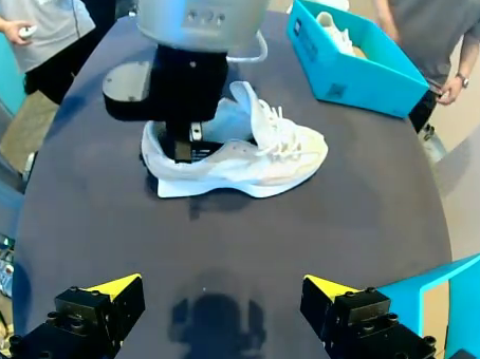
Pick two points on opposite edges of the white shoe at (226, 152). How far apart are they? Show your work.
True size: about 21.9 cm
Edges: (159, 184), (292, 121)
Apparent size = sqrt((292 - 159)^2 + (184 - 121)^2) = 147 px
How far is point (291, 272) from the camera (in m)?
0.31
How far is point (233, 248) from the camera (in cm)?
31.9
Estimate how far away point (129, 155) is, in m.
0.37
